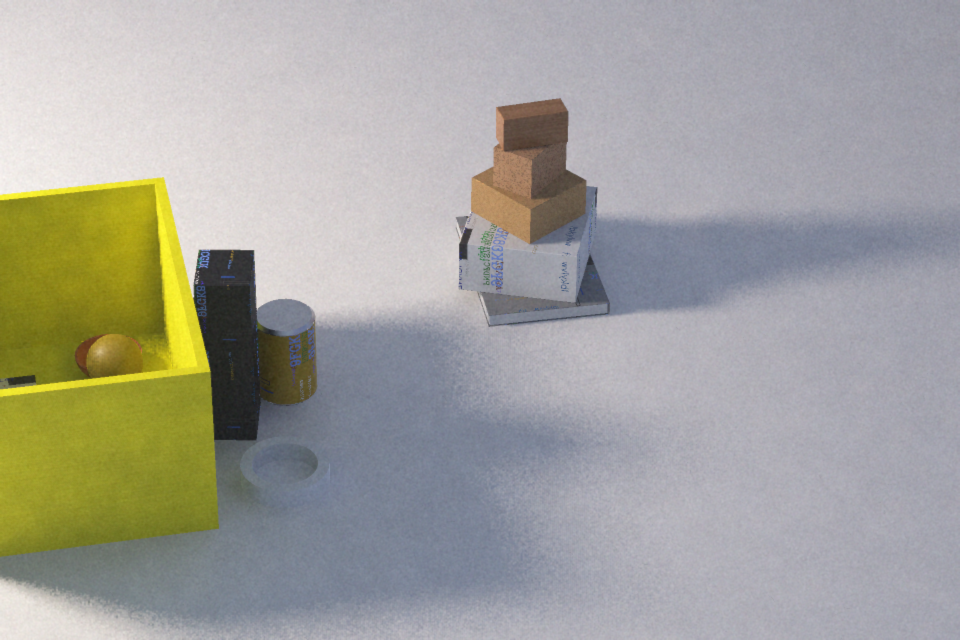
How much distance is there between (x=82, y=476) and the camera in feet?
10.459

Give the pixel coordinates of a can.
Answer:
[287,352]

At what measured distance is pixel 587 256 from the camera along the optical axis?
3.679 m

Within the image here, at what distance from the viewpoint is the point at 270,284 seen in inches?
144.37

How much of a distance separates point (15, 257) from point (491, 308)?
1.928 ft

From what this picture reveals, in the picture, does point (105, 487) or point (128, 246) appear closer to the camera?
point (105, 487)

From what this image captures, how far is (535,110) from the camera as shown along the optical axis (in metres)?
3.555

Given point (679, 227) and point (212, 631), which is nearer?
point (212, 631)

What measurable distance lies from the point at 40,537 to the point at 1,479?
95 mm

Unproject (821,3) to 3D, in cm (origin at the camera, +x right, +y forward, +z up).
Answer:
(50.3, 427.5, 46.7)

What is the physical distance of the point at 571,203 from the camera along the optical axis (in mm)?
3614

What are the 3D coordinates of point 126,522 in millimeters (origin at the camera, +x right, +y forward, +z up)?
(-395, 3237, -226)

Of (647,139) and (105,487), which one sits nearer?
(105,487)

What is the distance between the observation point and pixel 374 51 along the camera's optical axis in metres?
4.148

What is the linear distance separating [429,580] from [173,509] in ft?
0.982

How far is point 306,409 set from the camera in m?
3.454

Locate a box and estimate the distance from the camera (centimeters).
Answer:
[528,168], 355.5 centimeters

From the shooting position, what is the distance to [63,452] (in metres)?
3.164

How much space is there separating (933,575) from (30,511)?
3.286 feet
